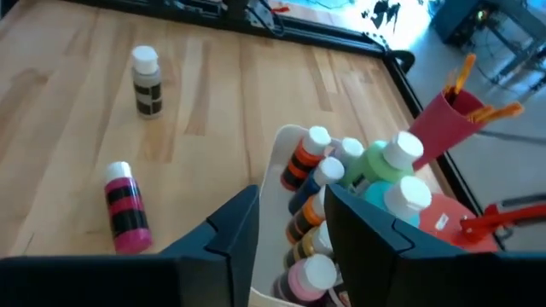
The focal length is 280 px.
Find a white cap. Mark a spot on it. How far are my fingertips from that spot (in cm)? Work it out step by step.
Where the fingertips would meet: pixel (298, 198), depth ≈ 10.9 cm
White cap: pixel (403, 150), depth ≈ 23.6 cm
Ahead = object depth − fingertip depth = 23.6 − 10.9 = 12.7 cm
Right of the fingertips ≈ 10.2 cm
Down from the fingertips ≈ -1.9 cm
Distance = √(ahead² + right² + down²) = √(12.7² + 10.2² + (-1.9)²) = 16.4 cm
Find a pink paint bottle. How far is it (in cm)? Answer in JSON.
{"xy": [131, 234], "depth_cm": 26.5}
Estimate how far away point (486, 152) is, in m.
2.007
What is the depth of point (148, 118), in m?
0.384
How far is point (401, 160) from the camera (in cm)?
24.1
